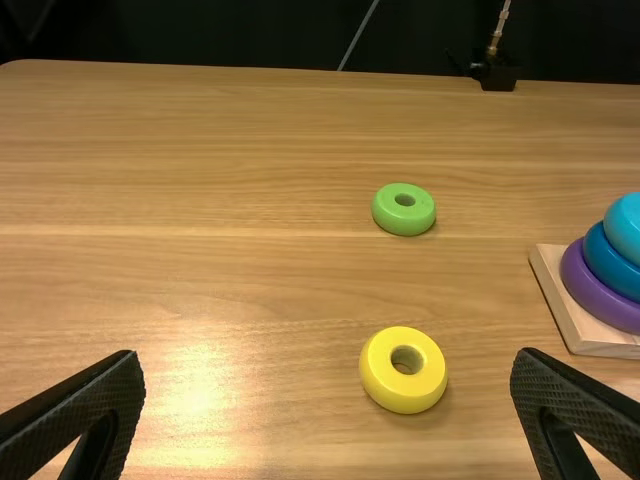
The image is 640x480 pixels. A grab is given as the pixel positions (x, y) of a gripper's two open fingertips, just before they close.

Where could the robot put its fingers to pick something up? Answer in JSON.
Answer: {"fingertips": [[343, 350], [461, 404]]}

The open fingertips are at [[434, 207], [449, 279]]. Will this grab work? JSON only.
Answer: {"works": false, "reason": "slips"}

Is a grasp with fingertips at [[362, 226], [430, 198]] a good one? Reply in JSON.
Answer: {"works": true}

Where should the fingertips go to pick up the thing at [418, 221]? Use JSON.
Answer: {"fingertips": [[359, 205], [446, 225]]}

